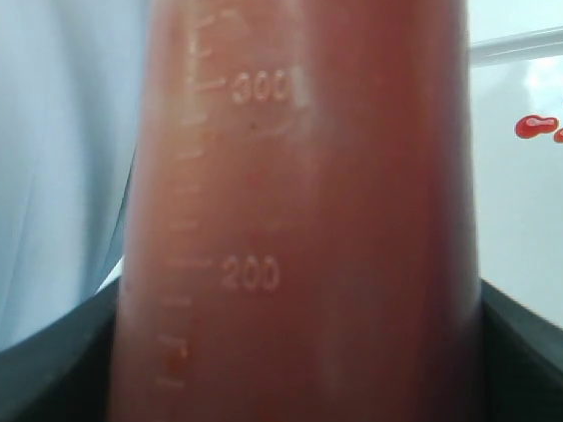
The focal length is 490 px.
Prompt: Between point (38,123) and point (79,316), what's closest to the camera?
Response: point (79,316)

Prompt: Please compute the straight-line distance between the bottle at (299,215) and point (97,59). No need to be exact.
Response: around 1.07 m

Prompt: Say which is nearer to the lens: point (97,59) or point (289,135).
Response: point (289,135)

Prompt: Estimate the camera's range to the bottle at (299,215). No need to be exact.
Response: around 0.08 m

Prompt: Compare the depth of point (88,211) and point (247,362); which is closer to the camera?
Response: point (247,362)

